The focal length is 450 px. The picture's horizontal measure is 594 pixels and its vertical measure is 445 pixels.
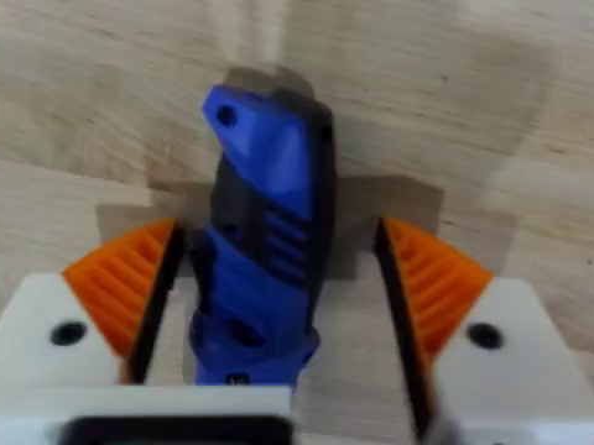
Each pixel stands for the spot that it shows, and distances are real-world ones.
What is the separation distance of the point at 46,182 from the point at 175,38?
0.266ft

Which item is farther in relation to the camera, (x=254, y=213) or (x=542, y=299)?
(x=542, y=299)

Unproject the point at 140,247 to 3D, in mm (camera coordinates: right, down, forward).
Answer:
(-61, 10, 174)

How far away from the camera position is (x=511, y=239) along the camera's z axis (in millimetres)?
209

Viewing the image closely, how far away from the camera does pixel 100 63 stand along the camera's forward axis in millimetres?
165

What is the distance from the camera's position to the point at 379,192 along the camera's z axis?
195 mm

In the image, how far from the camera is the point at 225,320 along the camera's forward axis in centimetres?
19.3

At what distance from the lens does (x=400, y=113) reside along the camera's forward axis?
181 mm

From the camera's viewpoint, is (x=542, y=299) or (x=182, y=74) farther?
(x=542, y=299)

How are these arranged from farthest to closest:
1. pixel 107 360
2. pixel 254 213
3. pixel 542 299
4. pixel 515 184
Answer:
pixel 542 299 > pixel 515 184 > pixel 254 213 > pixel 107 360

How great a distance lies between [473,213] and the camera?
203 millimetres

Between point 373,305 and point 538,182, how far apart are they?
0.09m

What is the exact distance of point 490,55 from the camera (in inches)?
6.86

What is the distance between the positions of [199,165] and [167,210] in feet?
0.08

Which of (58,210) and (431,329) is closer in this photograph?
(431,329)

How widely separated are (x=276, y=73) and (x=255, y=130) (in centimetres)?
2.5

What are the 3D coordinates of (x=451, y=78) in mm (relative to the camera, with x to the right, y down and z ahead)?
(59, -55, 177)

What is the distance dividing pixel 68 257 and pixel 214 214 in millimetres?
75

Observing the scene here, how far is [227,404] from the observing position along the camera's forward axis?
10.5 centimetres

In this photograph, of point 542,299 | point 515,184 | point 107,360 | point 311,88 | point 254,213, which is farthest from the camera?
point 542,299

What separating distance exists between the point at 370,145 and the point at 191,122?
73 millimetres

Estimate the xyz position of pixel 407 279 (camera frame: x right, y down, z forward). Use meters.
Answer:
(0.040, 0.021, 0.167)

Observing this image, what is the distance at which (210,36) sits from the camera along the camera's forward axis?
164mm
